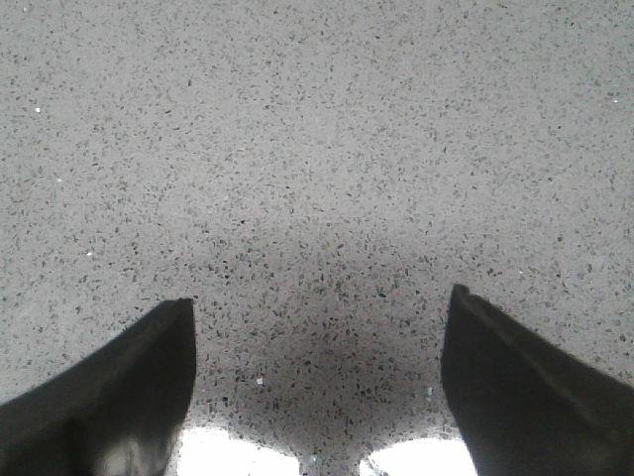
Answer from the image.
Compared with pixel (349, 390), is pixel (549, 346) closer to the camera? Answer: yes
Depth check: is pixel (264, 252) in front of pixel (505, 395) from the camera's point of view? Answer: no
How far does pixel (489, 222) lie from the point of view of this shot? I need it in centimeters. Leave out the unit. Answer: 25.9
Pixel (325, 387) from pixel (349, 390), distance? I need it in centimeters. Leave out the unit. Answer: 1.1
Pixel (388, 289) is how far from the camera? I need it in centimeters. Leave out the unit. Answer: 24.9
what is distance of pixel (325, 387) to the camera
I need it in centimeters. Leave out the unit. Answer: 23.6
